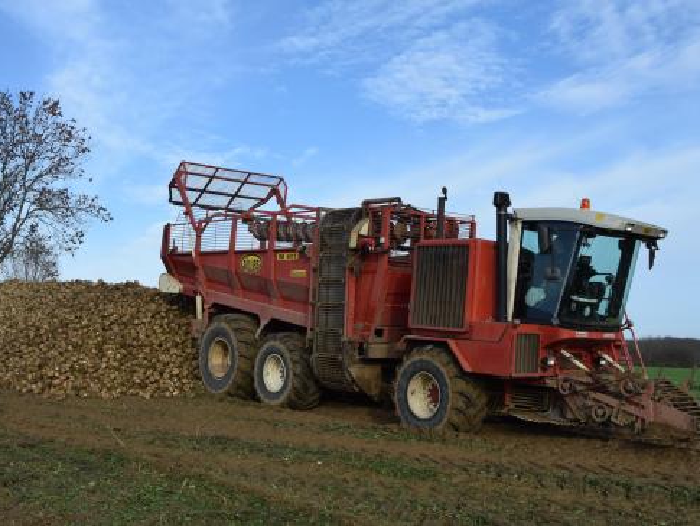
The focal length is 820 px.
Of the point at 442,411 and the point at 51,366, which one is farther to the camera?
the point at 51,366

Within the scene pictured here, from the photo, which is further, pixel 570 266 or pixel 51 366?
pixel 51 366

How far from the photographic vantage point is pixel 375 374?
1113 cm

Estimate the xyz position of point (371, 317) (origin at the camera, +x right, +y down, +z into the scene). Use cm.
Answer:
(29, 73, 1112)

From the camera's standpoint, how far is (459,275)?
32.7 feet

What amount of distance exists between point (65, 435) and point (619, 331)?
663cm

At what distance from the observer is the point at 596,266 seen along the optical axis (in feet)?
32.4

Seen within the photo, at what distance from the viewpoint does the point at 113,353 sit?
13851 mm

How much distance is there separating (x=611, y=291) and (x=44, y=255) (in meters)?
23.3

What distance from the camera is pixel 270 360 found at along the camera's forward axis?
1260 centimetres

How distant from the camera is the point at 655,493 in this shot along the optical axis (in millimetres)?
6811

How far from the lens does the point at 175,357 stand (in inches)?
564

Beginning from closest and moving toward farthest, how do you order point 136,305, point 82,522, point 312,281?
point 82,522, point 312,281, point 136,305

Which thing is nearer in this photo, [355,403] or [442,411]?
[442,411]

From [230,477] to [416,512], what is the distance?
1.69 meters

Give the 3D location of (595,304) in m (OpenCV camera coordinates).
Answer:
(2.92, 0.49, 9.88)

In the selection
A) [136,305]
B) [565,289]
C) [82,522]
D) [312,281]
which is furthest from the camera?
[136,305]

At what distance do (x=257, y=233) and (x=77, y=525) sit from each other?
8.24m

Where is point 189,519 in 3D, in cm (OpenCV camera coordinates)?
(-105, 169, 537)

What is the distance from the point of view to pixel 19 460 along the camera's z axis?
24.0ft

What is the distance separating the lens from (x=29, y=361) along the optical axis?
13.5 metres

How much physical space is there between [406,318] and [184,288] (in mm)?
5452

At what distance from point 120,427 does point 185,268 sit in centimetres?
553
